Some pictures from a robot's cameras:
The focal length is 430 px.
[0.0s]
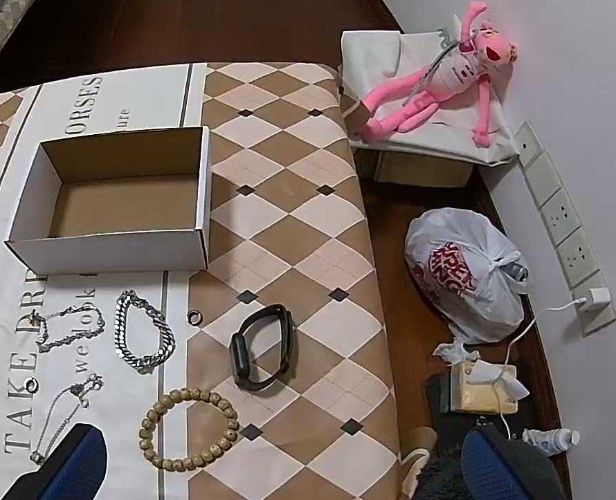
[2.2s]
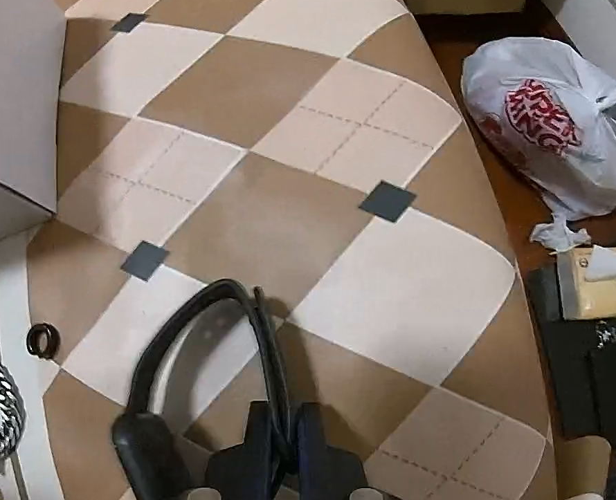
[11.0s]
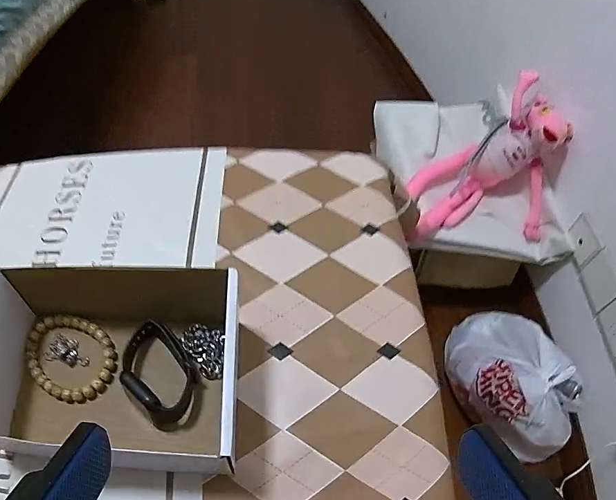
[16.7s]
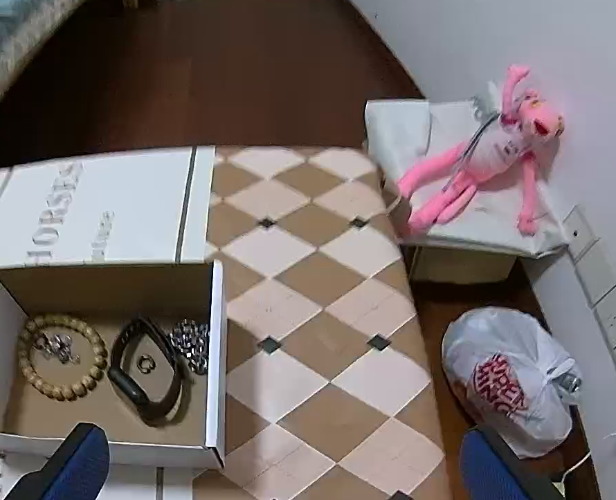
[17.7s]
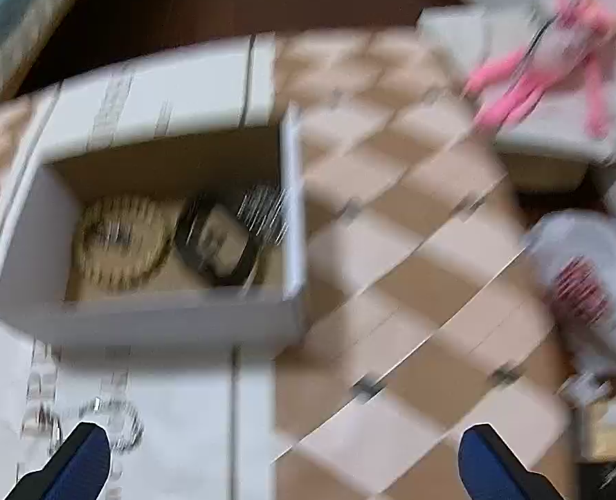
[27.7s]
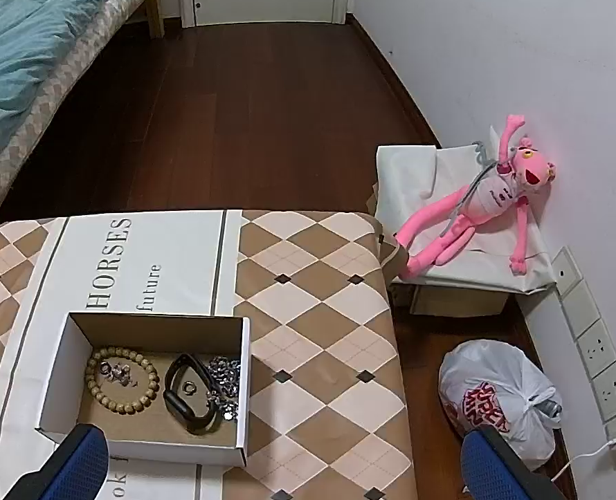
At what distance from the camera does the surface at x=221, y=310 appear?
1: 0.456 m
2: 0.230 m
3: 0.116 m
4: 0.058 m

1

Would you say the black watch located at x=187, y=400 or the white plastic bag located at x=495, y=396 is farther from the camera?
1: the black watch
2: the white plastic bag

2

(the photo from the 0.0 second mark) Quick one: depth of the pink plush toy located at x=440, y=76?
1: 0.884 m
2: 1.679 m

1

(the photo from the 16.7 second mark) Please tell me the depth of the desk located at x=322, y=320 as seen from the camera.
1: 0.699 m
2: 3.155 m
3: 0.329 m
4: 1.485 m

3

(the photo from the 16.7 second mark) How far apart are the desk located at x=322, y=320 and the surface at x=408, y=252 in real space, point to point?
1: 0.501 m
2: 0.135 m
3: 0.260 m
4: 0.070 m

1

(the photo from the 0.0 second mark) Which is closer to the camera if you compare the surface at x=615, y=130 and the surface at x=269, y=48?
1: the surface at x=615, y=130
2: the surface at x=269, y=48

1

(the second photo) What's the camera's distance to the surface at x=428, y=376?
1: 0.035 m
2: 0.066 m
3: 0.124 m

3

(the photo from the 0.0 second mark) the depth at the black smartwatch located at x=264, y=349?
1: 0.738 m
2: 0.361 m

2

